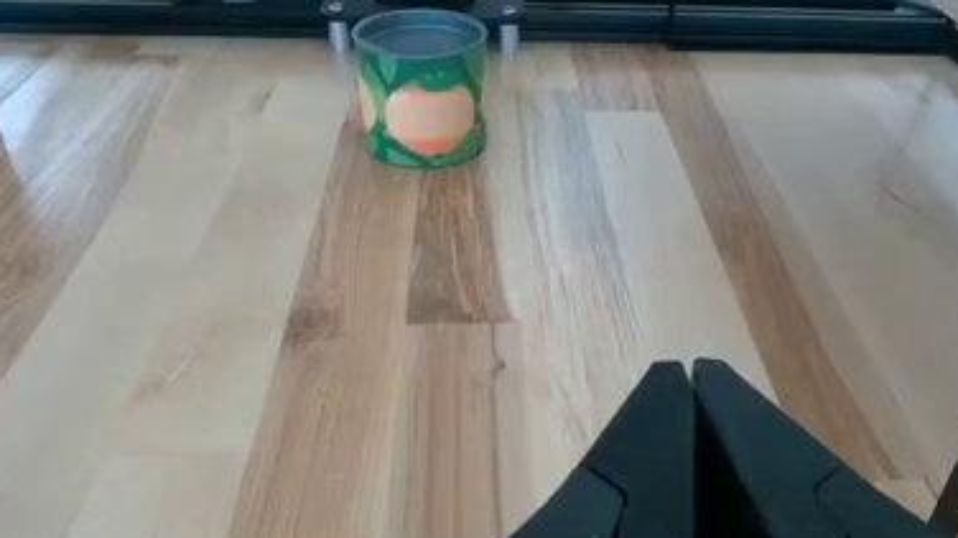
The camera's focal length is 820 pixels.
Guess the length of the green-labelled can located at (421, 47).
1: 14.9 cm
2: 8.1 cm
2: 8.1 cm
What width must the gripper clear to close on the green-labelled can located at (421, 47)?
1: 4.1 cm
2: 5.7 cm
2: 5.7 cm
